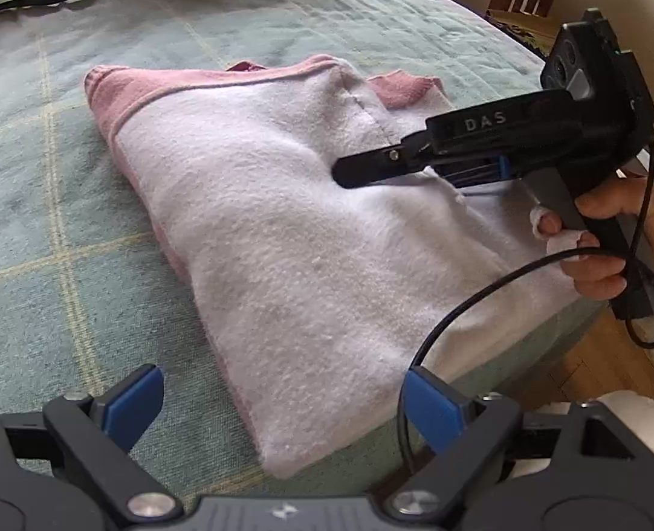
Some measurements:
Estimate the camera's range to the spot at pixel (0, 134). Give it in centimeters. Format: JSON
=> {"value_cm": 27.2}
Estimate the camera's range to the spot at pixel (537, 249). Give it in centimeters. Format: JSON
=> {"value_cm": 26.7}
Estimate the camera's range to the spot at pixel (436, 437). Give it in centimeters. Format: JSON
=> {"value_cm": 11.1}
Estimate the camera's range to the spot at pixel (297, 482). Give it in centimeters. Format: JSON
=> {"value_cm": 19.1}
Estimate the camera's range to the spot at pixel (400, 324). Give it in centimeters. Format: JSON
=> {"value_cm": 20.6}
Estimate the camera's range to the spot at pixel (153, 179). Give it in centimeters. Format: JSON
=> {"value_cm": 21.9}
